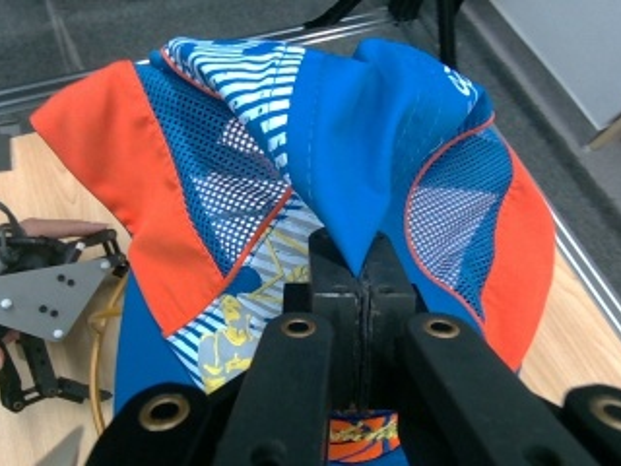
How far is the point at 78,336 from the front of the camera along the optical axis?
368mm

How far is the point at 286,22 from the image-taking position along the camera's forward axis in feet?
4.758

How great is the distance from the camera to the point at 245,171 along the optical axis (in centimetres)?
13.1

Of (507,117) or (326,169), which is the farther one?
(507,117)

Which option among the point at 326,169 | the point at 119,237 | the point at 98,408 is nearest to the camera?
the point at 326,169

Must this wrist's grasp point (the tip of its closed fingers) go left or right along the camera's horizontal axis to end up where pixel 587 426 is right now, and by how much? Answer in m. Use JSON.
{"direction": "right", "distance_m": 0.026}

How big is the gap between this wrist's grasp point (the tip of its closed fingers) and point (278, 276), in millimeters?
23

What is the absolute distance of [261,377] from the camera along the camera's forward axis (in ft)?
0.194

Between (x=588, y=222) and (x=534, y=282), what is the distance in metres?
1.335

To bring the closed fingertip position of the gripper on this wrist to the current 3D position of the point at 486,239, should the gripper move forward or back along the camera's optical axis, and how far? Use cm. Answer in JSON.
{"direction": "forward", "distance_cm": 3.0}

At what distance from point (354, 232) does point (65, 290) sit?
243 mm

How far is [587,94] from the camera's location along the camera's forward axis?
1302 mm

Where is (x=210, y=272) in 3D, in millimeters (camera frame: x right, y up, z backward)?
(-31, -13, -133)

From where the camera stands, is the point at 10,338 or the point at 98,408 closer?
the point at 10,338

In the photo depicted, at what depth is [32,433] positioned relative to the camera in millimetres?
334

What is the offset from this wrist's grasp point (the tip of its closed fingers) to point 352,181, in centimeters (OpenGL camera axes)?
(0.1, 1.8, 1.5)

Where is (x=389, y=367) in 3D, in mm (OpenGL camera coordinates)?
(15, -26, -81)

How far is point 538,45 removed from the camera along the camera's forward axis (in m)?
1.382

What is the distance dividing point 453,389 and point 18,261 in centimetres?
30.6

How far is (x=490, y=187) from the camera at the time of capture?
0.475 ft

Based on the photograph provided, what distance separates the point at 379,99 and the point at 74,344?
0.364m

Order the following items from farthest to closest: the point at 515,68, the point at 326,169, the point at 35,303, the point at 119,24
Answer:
the point at 515,68, the point at 119,24, the point at 35,303, the point at 326,169

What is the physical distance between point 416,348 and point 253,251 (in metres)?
0.071

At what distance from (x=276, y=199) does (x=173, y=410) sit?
77 mm

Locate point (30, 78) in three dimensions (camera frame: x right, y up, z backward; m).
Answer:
(-0.804, 0.443, -1.198)

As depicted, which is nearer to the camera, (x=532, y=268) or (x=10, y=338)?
(x=532, y=268)

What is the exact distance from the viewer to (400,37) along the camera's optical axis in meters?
1.484
